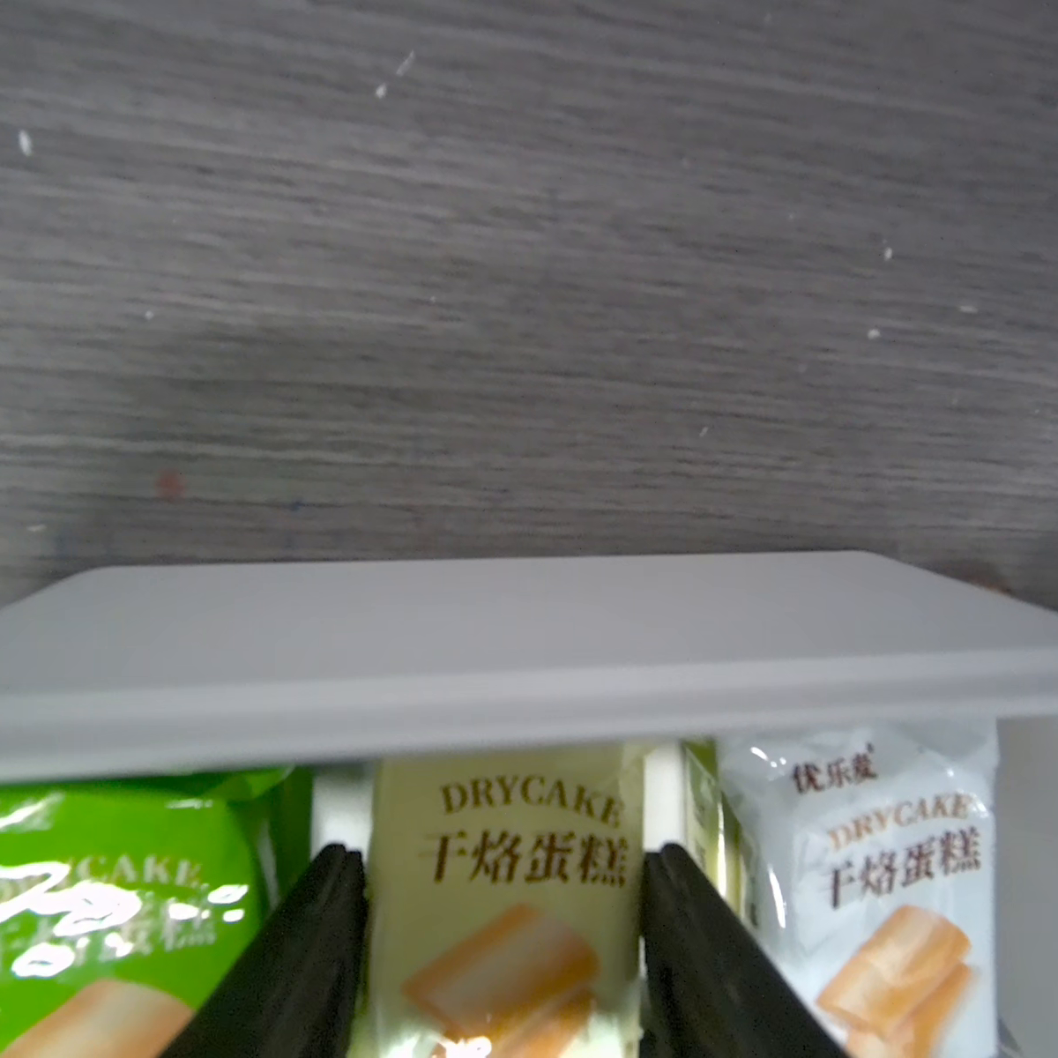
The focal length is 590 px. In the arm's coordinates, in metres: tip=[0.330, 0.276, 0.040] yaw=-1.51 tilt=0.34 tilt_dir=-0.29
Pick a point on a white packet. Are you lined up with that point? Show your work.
White packet: pixel (882, 879)
Spot straight below the gripper: (525, 870)
Gap right in the picture ~ 0.058 m
Gap up in the picture ~ -0.003 m
Picture right, in the arm's axes = (cos(yaw), sin(yaw)) = (cos(-1.51), sin(-1.51)) = (0.061, -0.998)
Picture up, in the arm's axes = (-sin(yaw), cos(yaw)) = (0.998, 0.061)
Move = gap right * picture right + gap up * picture up = 0.058 * (0.061, -0.998) + (-0.003) * (0.998, 0.061) = (0.001, -0.058) m
Goal = tip + move = (0.330, 0.276) + (0.001, -0.058) = (0.331, 0.218) m
Distance to move = sqrt(0.001**2 + (-0.058)**2) = 0.058 m
Lined up (within 0.02 m)? 0.058 >= 0.02, so no
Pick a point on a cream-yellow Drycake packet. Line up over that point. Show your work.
Cream-yellow Drycake packet: pixel (502, 923)
Spot straight below the gripper: (525, 870)
Gap right in the picture ~ -0.005 m
Gap up in the picture ~ 0.012 m (measured parallel to the ground, though from here the point appears below the landing spot)
Picture right, in the arm's axes = (cos(yaw), sin(yaw)) = (cos(-1.51), sin(-1.51)) = (0.061, -0.998)
Picture up, in the arm's axes = (-sin(yaw), cos(yaw)) = (0.998, 0.061)
Move = gap right * picture right + gap up * picture up = -0.005 * (0.061, -0.998) + 0.012 * (0.998, 0.061) = (0.012, 0.006) m
Goal = tip + move = (0.330, 0.276) + (0.012, 0.006) = (0.342, 0.282) m
Distance to move = sqrt(0.012**2 + 0.006**2) = 0.013 m
Lined up before moving (within 0.02 m)? 0.013 < 0.02, so yes
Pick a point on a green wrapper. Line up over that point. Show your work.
Green wrapper: pixel (84, 905)
Spot straight below the gripper: (525, 870)
Gap right in the picture ~ -0.059 m
Gap up in the picture ~ 0.009 m (measured parallel to the ground, though from here the point appears below the landing spot)
Picture right, in the arm's axes = (cos(yaw), sin(yaw)) = (cos(-1.51), sin(-1.51)) = (0.061, -0.998)
Picture up, in the arm's axes = (-sin(yaw), cos(yaw)) = (0.998, 0.061)
Move = gap right * picture right + gap up * picture up = -0.059 * (0.061, -0.998) + 0.009 * (0.998, 0.061) = (0.005, 0.059) m
Goal = tip + move = (0.330, 0.276) + (0.005, 0.059) = (0.335, 0.335) m
Distance to move = sqrt(0.005**2 + 0.059**2) = 0.059 m
Lined up before moving (within 0.02 m)? 0.059 >= 0.02, so no
